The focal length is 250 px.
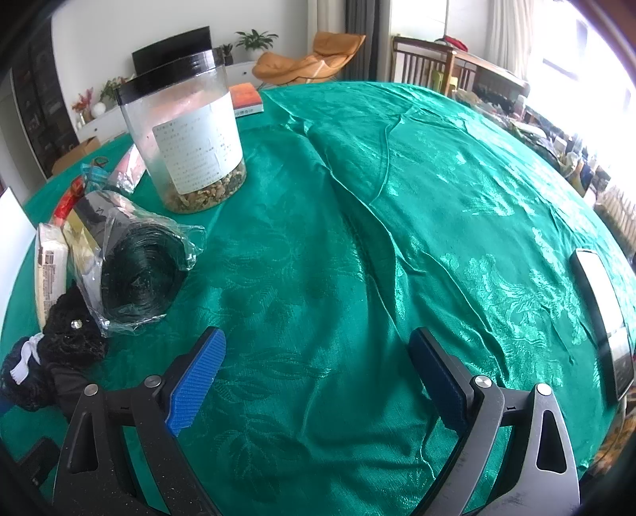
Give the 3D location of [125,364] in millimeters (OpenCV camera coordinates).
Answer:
(-110, 59, 102)

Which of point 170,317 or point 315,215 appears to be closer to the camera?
point 170,317

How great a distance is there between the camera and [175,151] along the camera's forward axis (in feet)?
0.43

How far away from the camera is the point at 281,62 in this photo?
147.4 centimetres

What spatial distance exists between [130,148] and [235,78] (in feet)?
8.37

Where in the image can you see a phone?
(604, 317)

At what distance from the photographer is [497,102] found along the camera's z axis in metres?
0.53

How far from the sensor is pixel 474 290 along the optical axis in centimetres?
12.7

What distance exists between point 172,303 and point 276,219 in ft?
0.29

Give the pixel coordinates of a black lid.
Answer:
(170, 71)

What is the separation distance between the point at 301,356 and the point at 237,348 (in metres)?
0.03

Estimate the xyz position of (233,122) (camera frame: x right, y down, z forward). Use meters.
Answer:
(-0.061, -0.106, 0.156)

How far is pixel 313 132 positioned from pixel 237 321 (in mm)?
222

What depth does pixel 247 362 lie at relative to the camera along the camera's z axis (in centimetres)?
10.8

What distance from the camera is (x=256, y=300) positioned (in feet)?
0.42

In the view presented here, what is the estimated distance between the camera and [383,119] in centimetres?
28.8

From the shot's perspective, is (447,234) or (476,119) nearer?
(447,234)

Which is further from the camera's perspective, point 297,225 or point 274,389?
point 297,225

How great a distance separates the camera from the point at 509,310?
11.7cm
